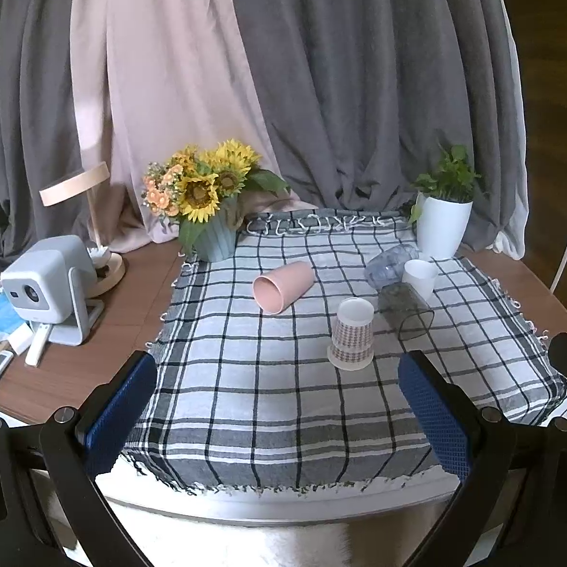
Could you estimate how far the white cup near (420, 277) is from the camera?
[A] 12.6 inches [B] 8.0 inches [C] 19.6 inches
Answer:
[C] 19.6 inches
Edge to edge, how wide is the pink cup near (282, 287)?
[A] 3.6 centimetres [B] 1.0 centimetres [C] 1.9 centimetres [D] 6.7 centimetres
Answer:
[D] 6.7 centimetres
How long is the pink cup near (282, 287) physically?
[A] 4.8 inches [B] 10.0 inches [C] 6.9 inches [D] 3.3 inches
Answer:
[A] 4.8 inches
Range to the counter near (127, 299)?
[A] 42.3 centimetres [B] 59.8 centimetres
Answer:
[B] 59.8 centimetres
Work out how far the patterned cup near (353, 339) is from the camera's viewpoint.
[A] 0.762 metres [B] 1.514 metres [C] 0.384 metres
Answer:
[C] 0.384 metres
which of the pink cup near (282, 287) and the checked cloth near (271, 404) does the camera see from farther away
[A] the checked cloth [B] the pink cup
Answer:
[B] the pink cup
